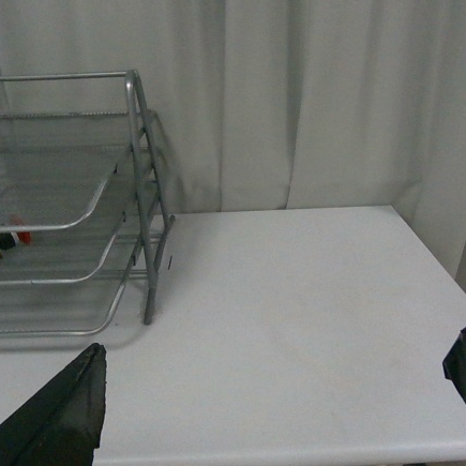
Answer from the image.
Q: In which direction and by how much should the end effector translate sideways to align with the rack @ x=143, y=191?
A: Left by 112 mm
Q: How much approach distance remains between the fingertips and the rack @ x=143, y=191?
A: 405 mm
